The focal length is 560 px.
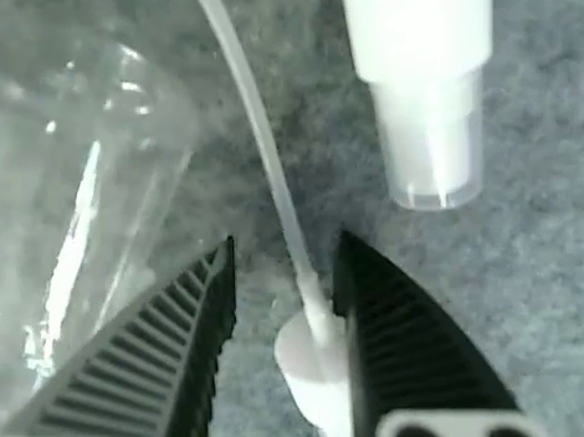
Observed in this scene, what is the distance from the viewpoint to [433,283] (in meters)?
0.130

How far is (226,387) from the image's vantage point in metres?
0.147

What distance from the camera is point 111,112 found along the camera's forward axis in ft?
0.382

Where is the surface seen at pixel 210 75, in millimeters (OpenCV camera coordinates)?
(-16, -29, 112)

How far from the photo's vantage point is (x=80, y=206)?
0.414 feet

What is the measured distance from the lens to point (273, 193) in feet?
0.401

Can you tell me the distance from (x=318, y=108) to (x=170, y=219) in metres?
0.042

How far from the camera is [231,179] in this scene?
0.122m

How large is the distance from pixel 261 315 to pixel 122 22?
7.3 centimetres

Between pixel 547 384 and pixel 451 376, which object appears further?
pixel 547 384

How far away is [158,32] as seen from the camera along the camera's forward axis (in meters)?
0.109

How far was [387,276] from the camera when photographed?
0.118 m

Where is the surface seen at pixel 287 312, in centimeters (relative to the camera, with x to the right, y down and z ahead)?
(-0.1, 2.3, 13.7)

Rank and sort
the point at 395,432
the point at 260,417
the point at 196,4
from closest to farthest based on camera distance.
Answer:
the point at 395,432 < the point at 196,4 < the point at 260,417

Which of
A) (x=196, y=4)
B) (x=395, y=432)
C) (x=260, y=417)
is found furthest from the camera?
(x=260, y=417)

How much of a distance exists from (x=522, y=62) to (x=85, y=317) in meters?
0.114

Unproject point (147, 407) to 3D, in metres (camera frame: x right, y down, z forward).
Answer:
(-0.022, 0.028, 0.086)

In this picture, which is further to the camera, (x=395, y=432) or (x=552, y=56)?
(x=552, y=56)

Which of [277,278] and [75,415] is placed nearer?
[75,415]

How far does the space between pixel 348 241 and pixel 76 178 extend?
62mm

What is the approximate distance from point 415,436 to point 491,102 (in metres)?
0.067

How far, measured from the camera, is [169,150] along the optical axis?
0.393ft
